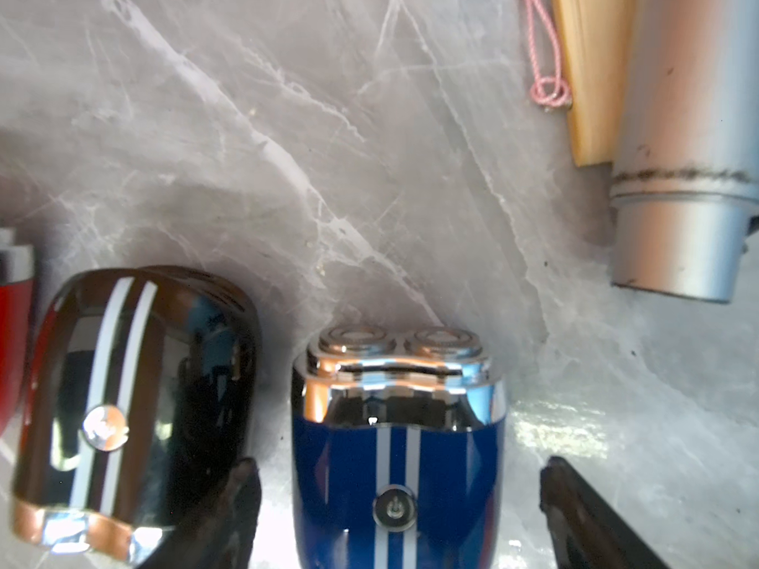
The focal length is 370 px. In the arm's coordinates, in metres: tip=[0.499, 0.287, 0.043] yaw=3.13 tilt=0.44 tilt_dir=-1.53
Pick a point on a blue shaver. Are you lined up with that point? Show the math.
Blue shaver: at (397, 399)
Spot straight below the gripper: (403, 478)
Error right in the picture: about -0.002 m
Error up in the picture: about 0.022 m
Picture right, in the arm's axes = (cos(yaw), sin(yaw)) = (cos(3.13), sin(3.13)) = (-1.000, 0.012)
Picture up, in the arm's axes = (-sin(yaw), cos(yaw)) = (-0.012, -1.000)
Move = error right * picture right + error up * picture up = -0.002 * (-1.000, 0.012) + 0.022 * (-0.012, -1.000) = (0.002, -0.022) m
Goal = tip + move = (0.499, 0.287) + (0.002, -0.022) = (0.501, 0.265) m
Distance to move = sqrt(0.002^2 + (-0.022)^2) = 0.022 m
Lined up (within 0.02 m)? 0.022 >= 0.02, so no
